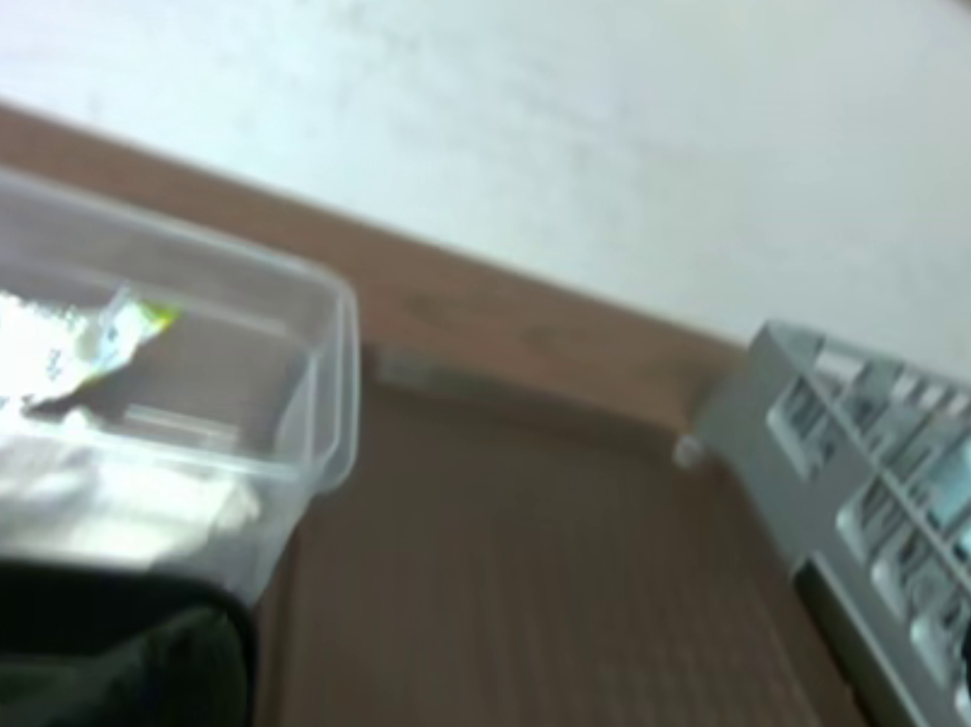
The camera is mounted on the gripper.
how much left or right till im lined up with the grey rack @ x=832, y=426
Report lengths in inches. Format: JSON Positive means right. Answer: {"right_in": 6}
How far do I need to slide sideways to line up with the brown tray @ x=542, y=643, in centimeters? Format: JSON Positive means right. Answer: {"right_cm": -3}
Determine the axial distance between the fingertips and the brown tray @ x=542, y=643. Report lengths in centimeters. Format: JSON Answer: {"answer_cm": 20}
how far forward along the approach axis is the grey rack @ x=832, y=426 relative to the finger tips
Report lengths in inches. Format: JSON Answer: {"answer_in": 14}
